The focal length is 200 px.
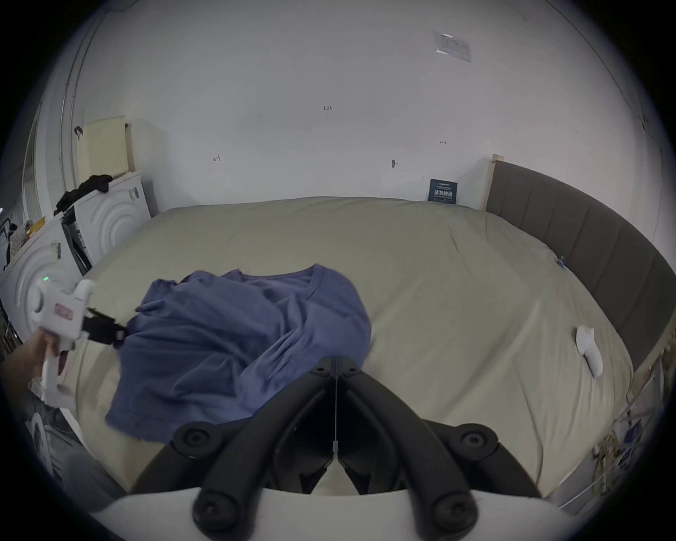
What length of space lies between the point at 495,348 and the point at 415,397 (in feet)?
0.571

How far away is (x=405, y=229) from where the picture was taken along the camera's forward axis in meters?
0.613

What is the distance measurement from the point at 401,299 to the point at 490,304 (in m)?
0.200

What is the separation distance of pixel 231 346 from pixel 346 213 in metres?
0.613

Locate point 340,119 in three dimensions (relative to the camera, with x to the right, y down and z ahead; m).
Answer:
(0.013, -0.742, 0.798)

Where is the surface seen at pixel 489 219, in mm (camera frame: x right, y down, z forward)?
(710, -239, 743)

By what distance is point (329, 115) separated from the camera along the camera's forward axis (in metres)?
0.787

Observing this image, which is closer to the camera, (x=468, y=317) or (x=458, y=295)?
(x=468, y=317)

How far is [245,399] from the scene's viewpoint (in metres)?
0.187

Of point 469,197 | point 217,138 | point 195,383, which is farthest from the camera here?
point 469,197

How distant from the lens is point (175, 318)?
27.0 cm

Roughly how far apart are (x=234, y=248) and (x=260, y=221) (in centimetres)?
20.0

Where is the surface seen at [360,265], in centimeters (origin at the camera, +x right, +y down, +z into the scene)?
(4.9, -1.2, 44.4)

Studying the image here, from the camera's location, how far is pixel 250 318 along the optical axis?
261 mm

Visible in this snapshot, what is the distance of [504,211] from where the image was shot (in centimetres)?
75.1

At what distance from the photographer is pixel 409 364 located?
0.825 ft

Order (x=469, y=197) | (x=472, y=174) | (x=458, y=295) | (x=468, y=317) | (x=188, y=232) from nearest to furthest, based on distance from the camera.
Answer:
(x=468, y=317)
(x=458, y=295)
(x=188, y=232)
(x=472, y=174)
(x=469, y=197)

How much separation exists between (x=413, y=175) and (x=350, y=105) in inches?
19.26

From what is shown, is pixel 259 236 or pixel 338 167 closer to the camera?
pixel 259 236

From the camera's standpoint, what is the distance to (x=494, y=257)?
468 mm

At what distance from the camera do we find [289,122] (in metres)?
0.803

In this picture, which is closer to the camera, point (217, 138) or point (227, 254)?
point (227, 254)

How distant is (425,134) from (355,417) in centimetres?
116.0
